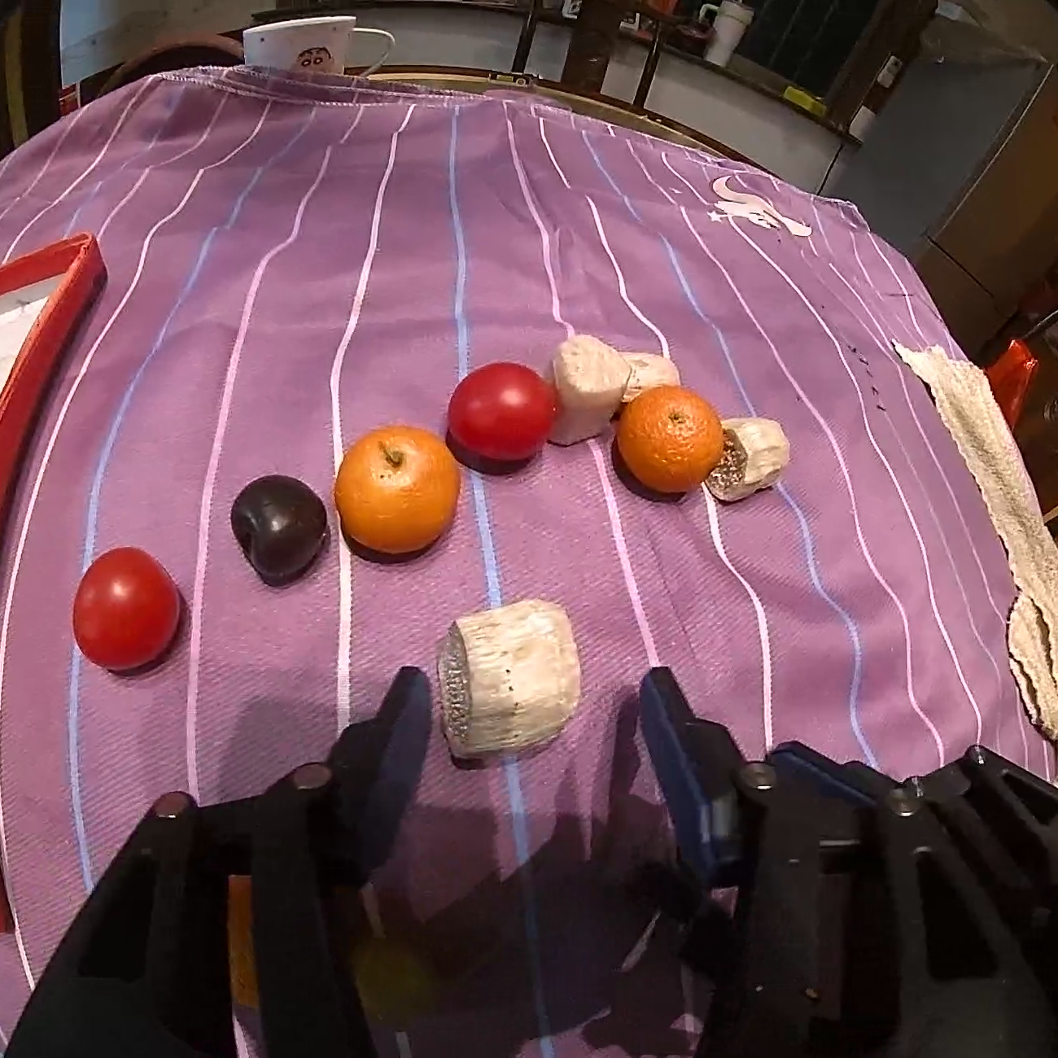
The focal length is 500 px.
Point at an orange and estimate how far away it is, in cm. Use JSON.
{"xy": [400, 479], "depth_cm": 12.0}
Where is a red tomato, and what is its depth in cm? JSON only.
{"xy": [504, 405], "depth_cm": 14.2}
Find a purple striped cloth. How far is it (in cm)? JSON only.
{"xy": [318, 251], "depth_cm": 18.3}
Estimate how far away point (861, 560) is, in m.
0.184
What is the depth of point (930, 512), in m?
0.220
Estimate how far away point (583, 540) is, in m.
0.155
